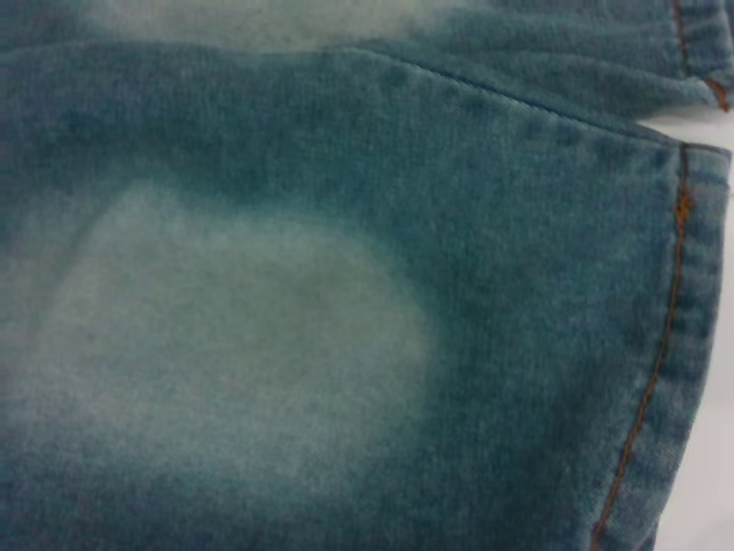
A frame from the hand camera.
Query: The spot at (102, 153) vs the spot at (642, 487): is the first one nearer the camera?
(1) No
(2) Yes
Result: 1
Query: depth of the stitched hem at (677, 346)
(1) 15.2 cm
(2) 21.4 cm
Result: 2
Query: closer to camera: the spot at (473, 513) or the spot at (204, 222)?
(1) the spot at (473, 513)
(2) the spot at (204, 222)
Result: 1
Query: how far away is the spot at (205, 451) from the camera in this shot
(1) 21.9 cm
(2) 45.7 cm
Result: 1
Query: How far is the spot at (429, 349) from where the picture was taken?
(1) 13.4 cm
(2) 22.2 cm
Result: 2
